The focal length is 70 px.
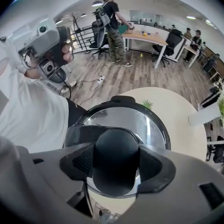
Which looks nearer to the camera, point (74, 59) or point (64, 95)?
point (64, 95)

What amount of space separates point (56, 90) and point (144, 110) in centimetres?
235.5

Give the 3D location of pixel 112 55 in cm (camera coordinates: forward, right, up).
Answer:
(149.8, -1.7, 155.8)

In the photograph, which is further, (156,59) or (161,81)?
(156,59)

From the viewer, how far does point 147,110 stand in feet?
0.442

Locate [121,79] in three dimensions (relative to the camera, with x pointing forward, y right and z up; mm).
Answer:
(1433, 213, 752)

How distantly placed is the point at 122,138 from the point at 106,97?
4.210ft

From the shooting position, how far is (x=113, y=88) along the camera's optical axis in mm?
1377

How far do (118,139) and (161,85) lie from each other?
1.790 meters

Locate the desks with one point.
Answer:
(145, 36)

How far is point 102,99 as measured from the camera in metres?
1.318

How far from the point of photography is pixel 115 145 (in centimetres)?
8.2

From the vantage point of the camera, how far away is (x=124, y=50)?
4.245 ft

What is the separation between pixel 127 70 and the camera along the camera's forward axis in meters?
1.525

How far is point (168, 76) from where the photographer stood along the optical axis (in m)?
1.325

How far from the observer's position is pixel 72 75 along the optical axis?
1756 mm

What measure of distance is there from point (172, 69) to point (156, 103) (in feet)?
7.621

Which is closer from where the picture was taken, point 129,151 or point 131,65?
point 129,151
